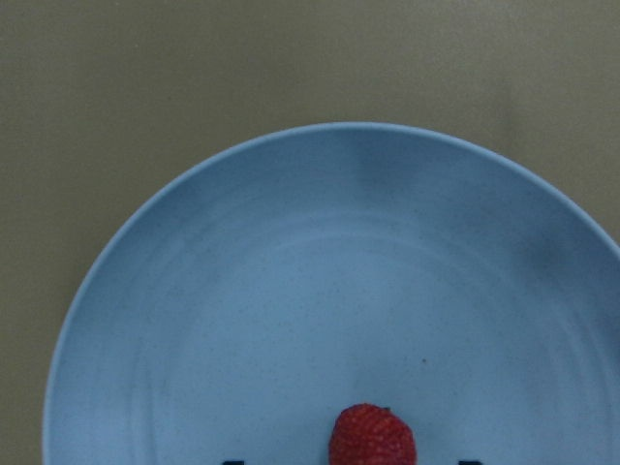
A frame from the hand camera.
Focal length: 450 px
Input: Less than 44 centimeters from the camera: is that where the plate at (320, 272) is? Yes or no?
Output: yes
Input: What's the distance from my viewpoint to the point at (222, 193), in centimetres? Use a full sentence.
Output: Along the camera's viewing axis, the point at (222, 193) is 17.1 centimeters out.
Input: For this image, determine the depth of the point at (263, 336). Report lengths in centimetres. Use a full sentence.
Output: From the viewpoint of this photo, the point at (263, 336) is 18.3 centimeters away.
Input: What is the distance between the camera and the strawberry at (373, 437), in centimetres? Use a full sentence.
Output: The range from the camera to the strawberry at (373, 437) is 17.0 centimeters.
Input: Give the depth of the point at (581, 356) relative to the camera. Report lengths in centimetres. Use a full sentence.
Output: From where the picture was taken, the point at (581, 356) is about 16.4 centimeters away.
